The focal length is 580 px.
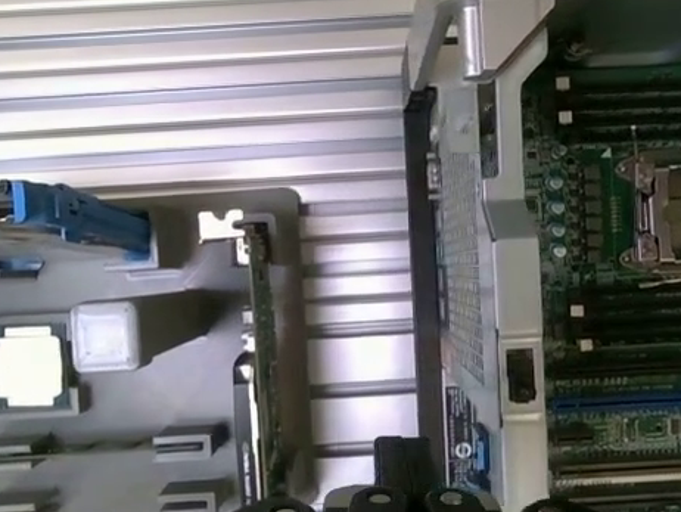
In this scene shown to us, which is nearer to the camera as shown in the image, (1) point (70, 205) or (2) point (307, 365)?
(1) point (70, 205)

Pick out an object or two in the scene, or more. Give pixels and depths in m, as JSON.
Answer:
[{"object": "grey holder", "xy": [112, 419], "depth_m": 0.375}]

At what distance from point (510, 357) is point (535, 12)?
0.126m

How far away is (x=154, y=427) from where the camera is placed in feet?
1.230

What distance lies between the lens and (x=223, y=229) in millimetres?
258

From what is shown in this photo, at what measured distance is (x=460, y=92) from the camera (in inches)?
8.91

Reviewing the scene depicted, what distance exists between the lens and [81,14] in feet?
1.280

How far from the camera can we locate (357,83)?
382 mm

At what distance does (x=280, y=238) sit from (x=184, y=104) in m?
0.109

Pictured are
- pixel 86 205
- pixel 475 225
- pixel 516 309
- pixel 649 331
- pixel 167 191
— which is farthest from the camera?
pixel 167 191

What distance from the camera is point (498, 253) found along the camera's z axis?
207 mm

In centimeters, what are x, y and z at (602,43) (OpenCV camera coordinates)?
(14.9, -12.0, 32.8)

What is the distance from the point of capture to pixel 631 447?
0.352m

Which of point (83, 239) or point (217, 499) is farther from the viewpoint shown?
point (217, 499)

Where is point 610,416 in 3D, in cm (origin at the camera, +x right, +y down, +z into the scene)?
(16.9, 10.0, 35.2)

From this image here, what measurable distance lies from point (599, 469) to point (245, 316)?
0.782 feet

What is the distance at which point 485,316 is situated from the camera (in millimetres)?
223

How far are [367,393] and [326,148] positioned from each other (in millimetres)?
161
